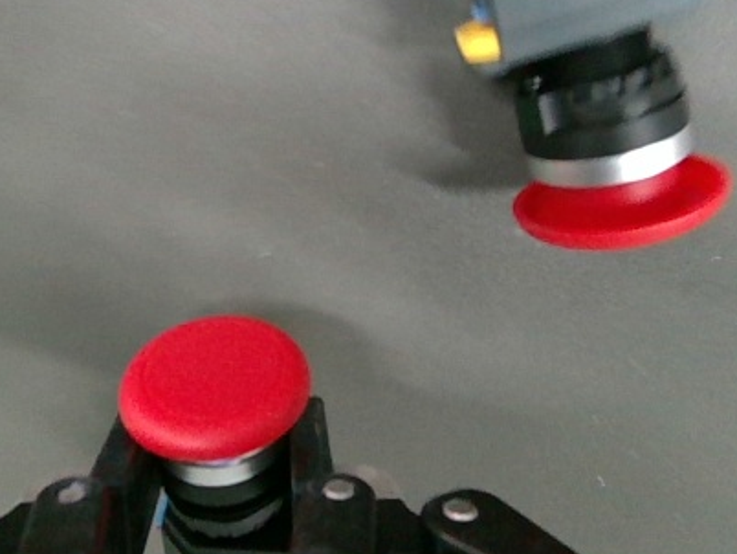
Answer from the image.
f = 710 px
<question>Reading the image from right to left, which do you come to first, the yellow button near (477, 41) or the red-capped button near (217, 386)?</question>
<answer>The yellow button</answer>
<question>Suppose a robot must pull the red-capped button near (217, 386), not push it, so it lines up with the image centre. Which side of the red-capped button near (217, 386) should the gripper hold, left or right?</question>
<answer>Right</answer>
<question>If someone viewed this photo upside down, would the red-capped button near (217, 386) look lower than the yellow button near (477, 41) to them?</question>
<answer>No</answer>
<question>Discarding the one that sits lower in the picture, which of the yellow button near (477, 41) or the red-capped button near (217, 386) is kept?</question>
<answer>The yellow button</answer>
